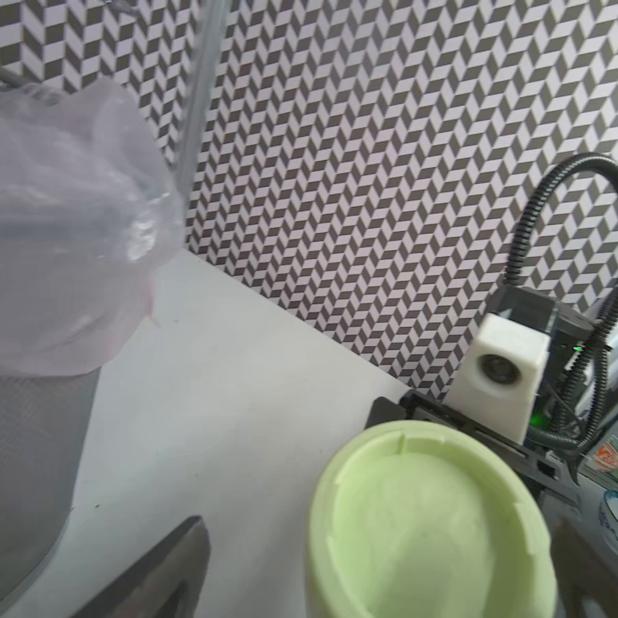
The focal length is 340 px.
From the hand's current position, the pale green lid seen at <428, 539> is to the right.
